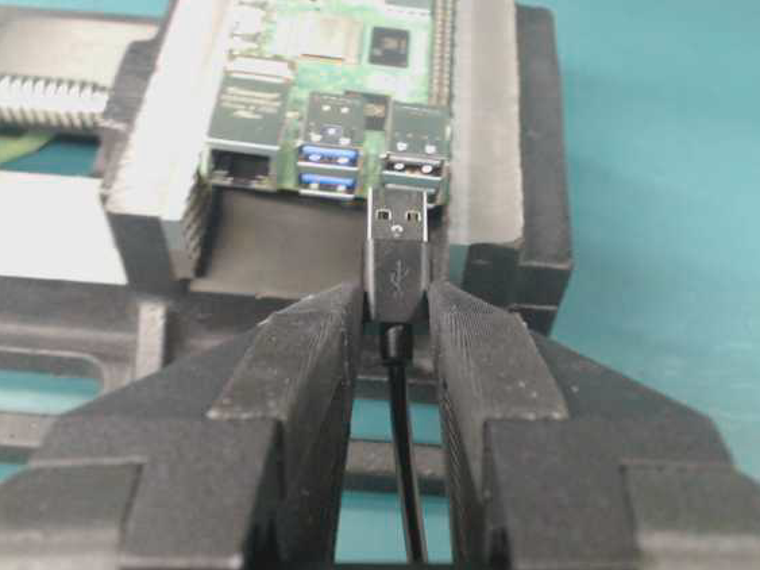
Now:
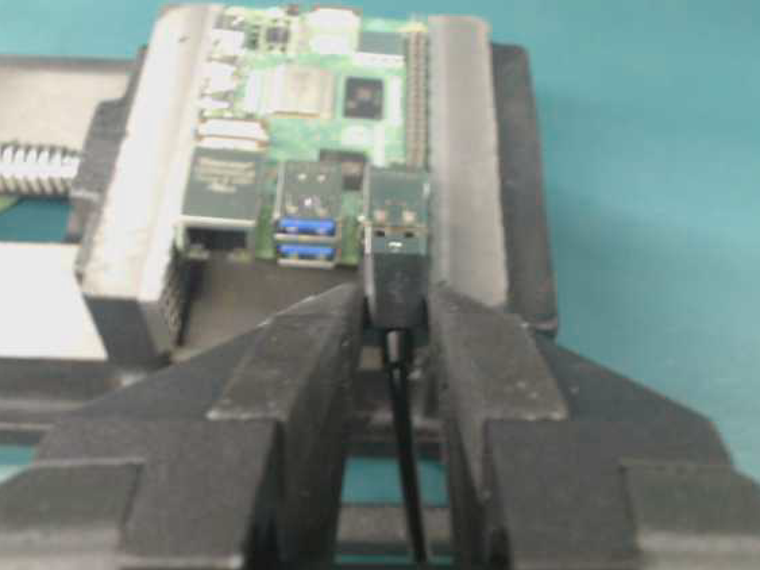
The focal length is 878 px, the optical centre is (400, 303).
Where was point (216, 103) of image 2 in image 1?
[245, 43]
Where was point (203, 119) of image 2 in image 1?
[232, 57]
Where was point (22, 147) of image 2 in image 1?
[54, 81]
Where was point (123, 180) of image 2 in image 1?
[150, 109]
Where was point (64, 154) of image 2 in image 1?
[94, 89]
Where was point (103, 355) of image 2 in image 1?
[123, 280]
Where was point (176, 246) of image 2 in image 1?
[199, 172]
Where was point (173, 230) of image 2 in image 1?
[198, 156]
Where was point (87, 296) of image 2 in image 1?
[110, 214]
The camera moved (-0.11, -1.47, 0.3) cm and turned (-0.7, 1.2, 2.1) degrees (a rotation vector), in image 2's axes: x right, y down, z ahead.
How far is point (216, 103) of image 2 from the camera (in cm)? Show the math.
Same point in image 1: (245, 43)
Lens distortion: small
Corrected for the turn = (245, 43) rotated by (0.7, -1.2, -2.1) degrees = (216, 36)
Shift in y = 36 - 103 = -67 px
Pixels from centre = 36 - 303 = -267 px
Depth = (focal length * move down - pixels from centre * move ahead) / shift = (878 * (-1.47) - (-267) * 0.3) / (-67) = (-1290.66 - (-80.1)) / (-67) = -1210.56 / (-67) = 18.1 cm
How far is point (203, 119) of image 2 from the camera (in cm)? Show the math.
Same point in image 1: (232, 57)
Lens distortion: small
Corrected for the turn = (232, 57) rotated by (0.7, -1.2, -2.1) degrees = (203, 51)
Shift in y = 51 - 119 = -68 px
Pixels from centre = 51 - 303 = -252 px
Depth = (focal length * move down - pixels from centre * move ahead) / shift = (878 * (-1.47) - (-252) * 0.3) / (-68) = (-1290.66 - (-75.6)) / (-68) = -1215.06 / (-68) = 17.9 cm
